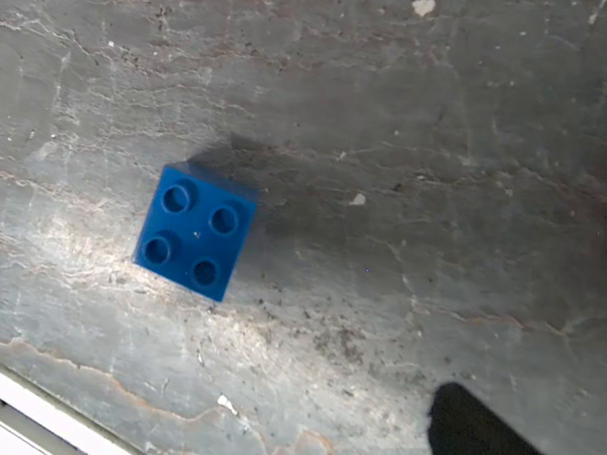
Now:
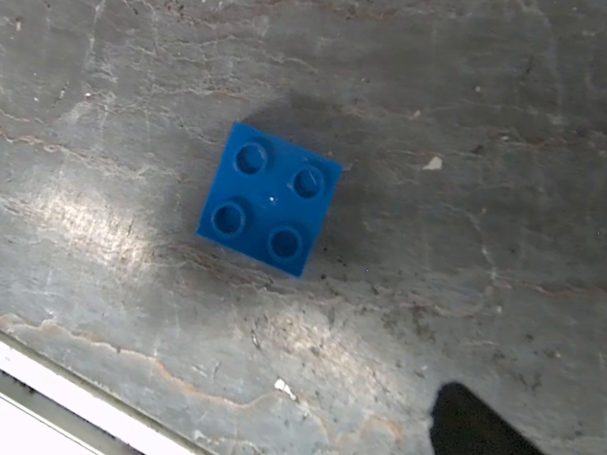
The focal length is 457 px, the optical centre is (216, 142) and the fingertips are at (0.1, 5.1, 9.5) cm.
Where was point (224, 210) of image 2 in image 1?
[154, 243]
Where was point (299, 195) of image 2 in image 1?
[217, 230]
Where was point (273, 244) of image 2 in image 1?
[195, 273]
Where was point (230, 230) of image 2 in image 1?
[159, 260]
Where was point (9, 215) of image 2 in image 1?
out of view
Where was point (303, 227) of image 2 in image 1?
[221, 259]
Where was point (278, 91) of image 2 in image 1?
[220, 134]
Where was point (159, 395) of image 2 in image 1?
[114, 409]
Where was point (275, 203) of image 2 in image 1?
[198, 237]
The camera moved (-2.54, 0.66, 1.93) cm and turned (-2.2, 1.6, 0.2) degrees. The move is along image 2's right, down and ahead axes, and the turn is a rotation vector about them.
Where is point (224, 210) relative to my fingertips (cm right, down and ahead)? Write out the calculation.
In image 1: (154, 243)
Lens distortion: small
Without the rotation = (154, 243) rotated by (2.2, -1.6, -0.2) degrees = (142, 225)
Shift in x = 142 - 224 = -82 px
Pixels from centre = 142 - 216 = -74 px
Depth = (focal length * move right - pixels from centre * move ahead) / shift = (457 * (-2.54) - (-74) * 1.93) / (-82) = (-1160.78 - (-142.82)) / (-82) = -1017.96 / (-82) = 12.4 cm
Right of the camera = (x - centre x) * depth / focal length = (224 - 216) * 12.4 / 457 = 0.2 cm
Down from the camera = (y - centre y) * depth / focal length = (210 - 142) * 12.4 / 457 = 1.8 cm
Offset = (right, down, depth) - fingertips = (0.2, 1.8, 12.4) - (0.1, 5.1, 9.5) = (0.1, -3.3, 2.9) cm
Would closing now pinch that exact spot? no
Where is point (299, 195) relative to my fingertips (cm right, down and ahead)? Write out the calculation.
In image 1: (217, 230)
Lens distortion: small
Without the rotation = (217, 230) rotated by (2.2, -1.6, -0.2) degrees = (205, 212)
Shift in x = 205 - 299 = -94 px
Pixels from centre = 205 - 216 = -11 px
Depth = (focal length * move right - pixels from centre * move ahead) / shift = (457 * (-2.54) - (-11) * 1.93) / (-94) = (-1160.78 - (-21.23)) / (-94) = -1139.55 / (-94) = 12.1 cm
Right of the camera = (x - centre x) * depth / focal length = (299 - 216) * 12.1 / 457 = 2.2 cm
Down from the camera = (y - centre y) * depth / focal length = (195 - 142) * 12.1 / 457 = 1.4 cm
Offset = (right, down, depth) - fingertips = (2.2, 1.4, 12.1) - (0.1, 5.1, 9.5) = (2.1, -3.7, 2.6) cm
Would closing now pinch that exact spot? no
